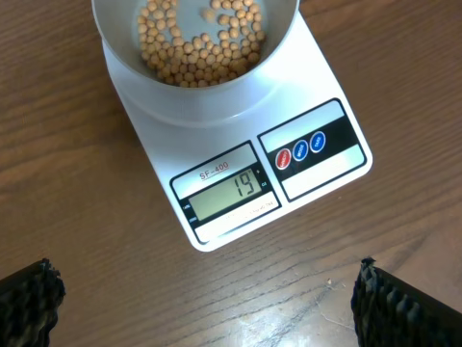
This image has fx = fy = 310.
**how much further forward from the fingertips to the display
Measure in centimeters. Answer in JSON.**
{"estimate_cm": 13.4}

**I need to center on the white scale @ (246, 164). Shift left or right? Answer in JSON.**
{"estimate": "right"}

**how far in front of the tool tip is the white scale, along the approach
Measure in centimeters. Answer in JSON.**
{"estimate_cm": 14.1}

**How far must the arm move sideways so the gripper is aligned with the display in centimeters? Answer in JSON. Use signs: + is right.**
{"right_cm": 2.3}

